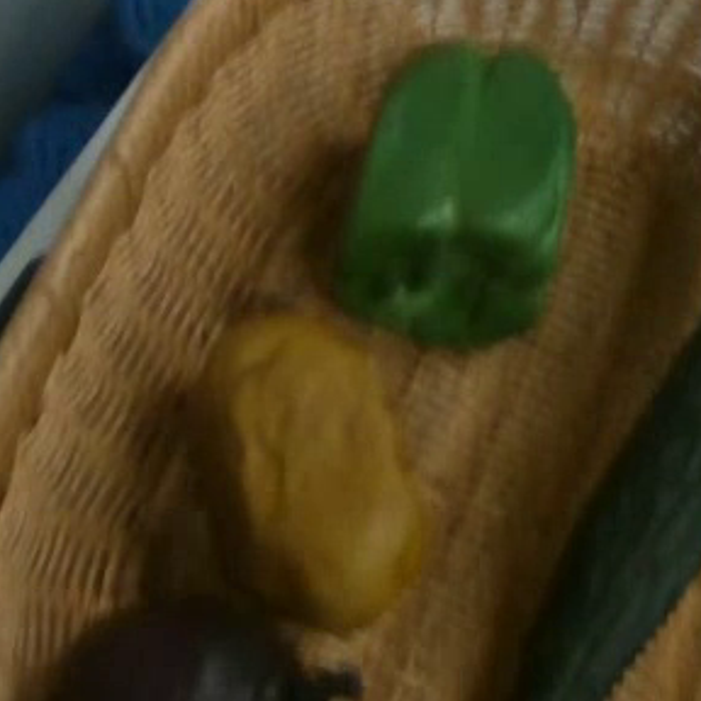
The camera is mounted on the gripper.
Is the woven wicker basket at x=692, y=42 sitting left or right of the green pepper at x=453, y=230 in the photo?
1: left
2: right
2
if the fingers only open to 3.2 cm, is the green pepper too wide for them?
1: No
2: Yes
2
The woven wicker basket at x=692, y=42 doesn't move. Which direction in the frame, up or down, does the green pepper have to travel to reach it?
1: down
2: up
2
